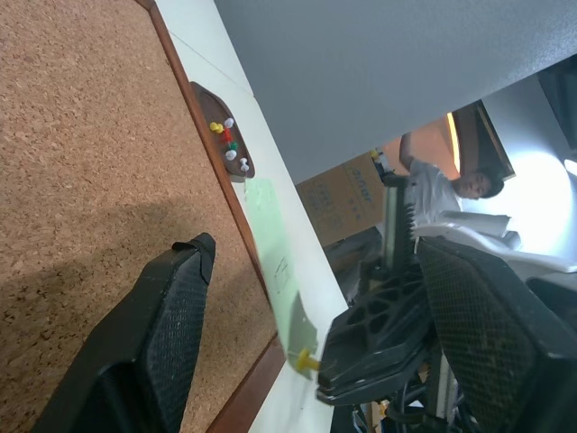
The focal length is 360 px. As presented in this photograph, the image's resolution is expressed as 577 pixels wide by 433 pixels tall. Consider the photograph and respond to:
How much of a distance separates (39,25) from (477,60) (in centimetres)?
82.8

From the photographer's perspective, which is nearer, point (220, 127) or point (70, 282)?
point (70, 282)

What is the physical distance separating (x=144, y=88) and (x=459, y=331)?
21.3 cm

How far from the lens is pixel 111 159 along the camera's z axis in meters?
0.159

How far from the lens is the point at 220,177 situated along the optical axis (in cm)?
26.7

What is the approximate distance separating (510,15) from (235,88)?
1.973 feet

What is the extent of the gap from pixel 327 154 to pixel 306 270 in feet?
1.532

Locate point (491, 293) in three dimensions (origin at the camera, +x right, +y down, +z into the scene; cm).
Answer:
(3.9, 1.4, 6.9)

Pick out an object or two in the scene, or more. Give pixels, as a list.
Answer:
- cardboard box (347, 203)
- person (450, 185)

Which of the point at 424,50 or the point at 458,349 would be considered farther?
the point at 424,50

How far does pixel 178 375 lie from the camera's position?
7.3cm

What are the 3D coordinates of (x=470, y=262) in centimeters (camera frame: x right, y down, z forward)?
(4.0, 0.9, 7.9)

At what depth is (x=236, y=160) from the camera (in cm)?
33.1

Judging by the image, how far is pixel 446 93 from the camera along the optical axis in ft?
2.591

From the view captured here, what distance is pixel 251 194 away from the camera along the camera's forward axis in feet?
1.185

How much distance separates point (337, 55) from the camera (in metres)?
0.703

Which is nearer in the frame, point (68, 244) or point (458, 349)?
point (458, 349)

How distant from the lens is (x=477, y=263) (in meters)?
0.077
